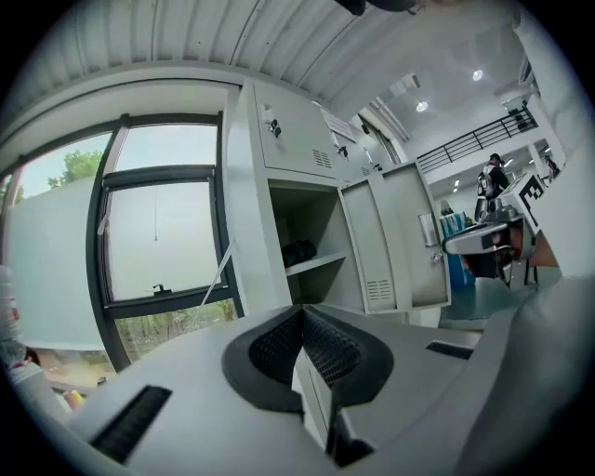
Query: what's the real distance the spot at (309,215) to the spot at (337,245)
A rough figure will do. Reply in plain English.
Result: Around 0.19 meters.
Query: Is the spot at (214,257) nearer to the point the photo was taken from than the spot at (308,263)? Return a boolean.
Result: False
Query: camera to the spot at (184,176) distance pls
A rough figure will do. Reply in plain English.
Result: The camera is 0.75 meters from the spot at (184,176).
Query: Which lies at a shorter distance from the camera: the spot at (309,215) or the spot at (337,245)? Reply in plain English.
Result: The spot at (337,245), it seems.
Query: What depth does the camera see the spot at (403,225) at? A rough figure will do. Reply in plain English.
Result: I'd say 0.34 meters.
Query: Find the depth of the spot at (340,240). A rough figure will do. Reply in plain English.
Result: Approximately 0.47 meters.
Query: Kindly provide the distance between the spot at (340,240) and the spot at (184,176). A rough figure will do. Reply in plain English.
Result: ~1.04 meters
